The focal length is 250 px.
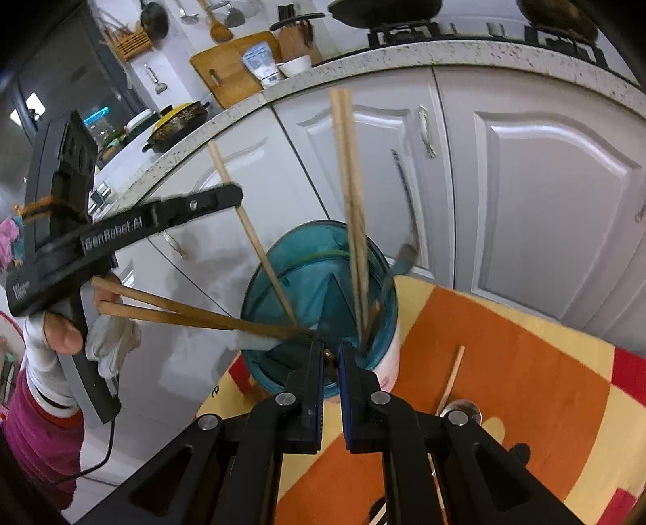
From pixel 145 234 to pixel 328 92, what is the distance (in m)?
0.518

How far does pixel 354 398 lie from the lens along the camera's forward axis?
82 mm

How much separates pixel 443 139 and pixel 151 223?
472 millimetres

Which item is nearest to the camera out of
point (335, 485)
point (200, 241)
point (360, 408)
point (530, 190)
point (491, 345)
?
point (360, 408)

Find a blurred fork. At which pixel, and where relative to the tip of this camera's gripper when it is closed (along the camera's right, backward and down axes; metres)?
[408, 204], offset (0.206, -0.442, -0.239)

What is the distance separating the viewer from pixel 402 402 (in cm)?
7.7

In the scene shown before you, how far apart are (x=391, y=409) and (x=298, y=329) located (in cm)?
13.8

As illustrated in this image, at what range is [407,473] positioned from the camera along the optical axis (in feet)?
0.154

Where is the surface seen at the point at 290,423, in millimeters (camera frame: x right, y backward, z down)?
(-12, -73, 45)

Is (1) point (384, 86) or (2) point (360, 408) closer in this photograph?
(2) point (360, 408)

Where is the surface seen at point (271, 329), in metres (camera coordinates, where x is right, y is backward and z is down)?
(-0.040, -0.179, 0.032)

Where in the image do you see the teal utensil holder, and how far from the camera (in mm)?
(279,259), 201 mm

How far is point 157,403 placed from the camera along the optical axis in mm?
586

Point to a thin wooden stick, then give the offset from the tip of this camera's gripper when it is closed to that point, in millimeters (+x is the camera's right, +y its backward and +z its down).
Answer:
(452, 376), offset (122, -78, 50)

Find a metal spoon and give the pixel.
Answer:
[460, 408]

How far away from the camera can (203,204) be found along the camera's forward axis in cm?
14.0

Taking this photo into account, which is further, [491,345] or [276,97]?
[276,97]

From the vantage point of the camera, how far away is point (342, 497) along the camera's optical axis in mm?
175

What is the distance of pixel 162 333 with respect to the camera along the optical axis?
554mm

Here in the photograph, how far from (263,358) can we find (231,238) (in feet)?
1.718

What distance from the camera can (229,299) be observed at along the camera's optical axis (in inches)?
26.82
